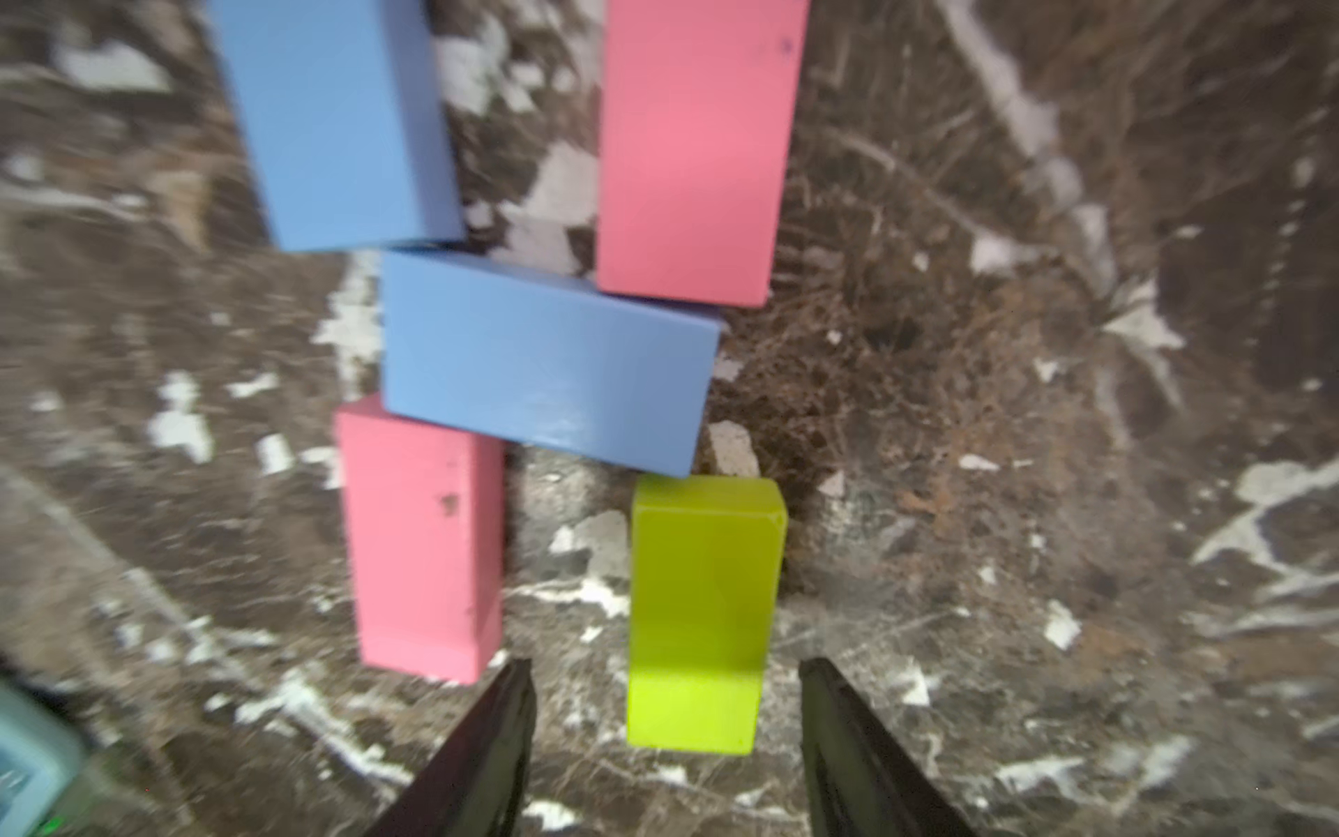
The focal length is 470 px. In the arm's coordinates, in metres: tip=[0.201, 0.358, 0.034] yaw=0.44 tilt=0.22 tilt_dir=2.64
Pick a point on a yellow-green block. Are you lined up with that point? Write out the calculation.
Yellow-green block: pixel (700, 615)
Going straight down, the gripper lands at: (671, 661)
Offset right in the picture ≈ 0.006 m
Offset up in the picture ≈ 0.011 m
Picture right, in the arm's axes = (cos(yaw), sin(yaw)) = (cos(0.44), sin(0.44)) = (0.905, 0.426)
Picture up, in the arm's axes = (-sin(yaw), cos(yaw)) = (-0.426, 0.905)
Move = offset right * picture right + offset up * picture up = 0.006 * (0.905, 0.426) + 0.011 * (-0.426, 0.905) = (0.001, 0.013) m
Target = tip + move = (0.201, 0.358) + (0.001, 0.013) = (0.202, 0.371) m
Distance to move = sqrt(0.001^2 + 0.013^2) = 0.013 m
Lined up (within 0.02 m)? 0.013 < 0.02, so yes
